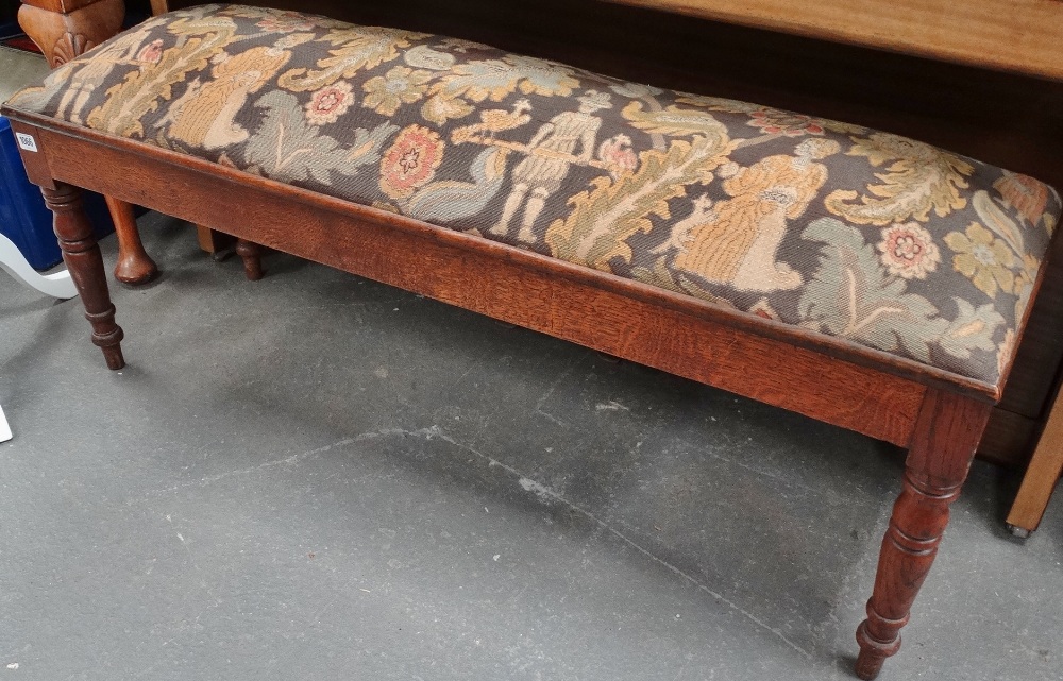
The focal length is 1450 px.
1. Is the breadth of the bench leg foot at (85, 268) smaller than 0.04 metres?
no
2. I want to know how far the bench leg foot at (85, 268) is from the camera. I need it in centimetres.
238.9 centimetres
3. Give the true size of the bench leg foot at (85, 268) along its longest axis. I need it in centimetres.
32.0 centimetres
